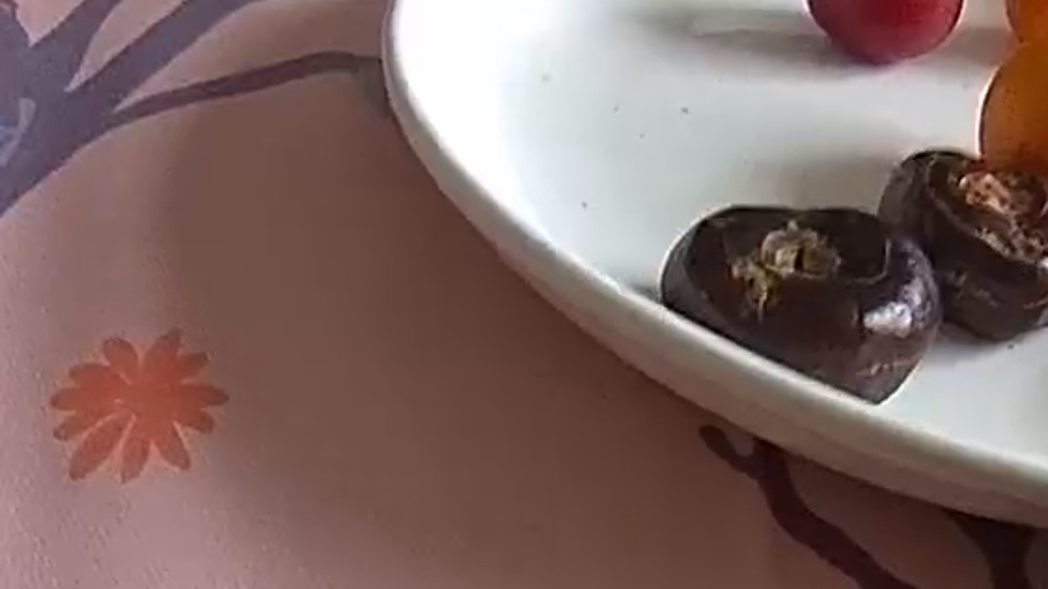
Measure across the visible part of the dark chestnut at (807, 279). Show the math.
Actual size ≈ 4.4 cm
Edges: (690, 230), (935, 334)
Apparent size = √((935 − 690)² + (334 − 230)²) = 266 px
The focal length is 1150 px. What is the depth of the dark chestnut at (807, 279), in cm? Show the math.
Depth = focal length × actual size ÷ apparent size = 1150 × 4.4 ÷ 266 = 19.0 cm
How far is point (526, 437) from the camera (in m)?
0.190
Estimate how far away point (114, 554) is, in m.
0.165
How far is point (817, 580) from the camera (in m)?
0.176
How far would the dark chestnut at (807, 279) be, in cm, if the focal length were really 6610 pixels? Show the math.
Depth = focal length × actual size ÷ apparent size = 6610 × 4.4 ÷ 266 = 109.3 cm
